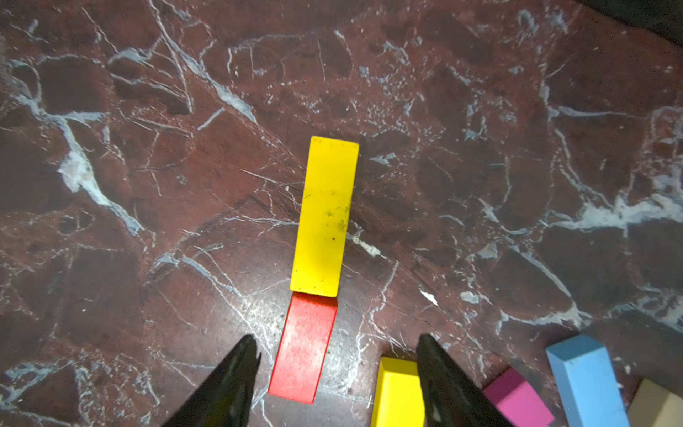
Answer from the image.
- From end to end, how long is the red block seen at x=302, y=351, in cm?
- 6.2 cm
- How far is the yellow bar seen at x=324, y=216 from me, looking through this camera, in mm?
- 147 mm
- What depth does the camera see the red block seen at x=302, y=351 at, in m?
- 0.149 m
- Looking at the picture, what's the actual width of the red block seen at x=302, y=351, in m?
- 0.029 m
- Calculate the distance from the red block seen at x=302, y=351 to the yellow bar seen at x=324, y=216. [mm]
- 80 mm
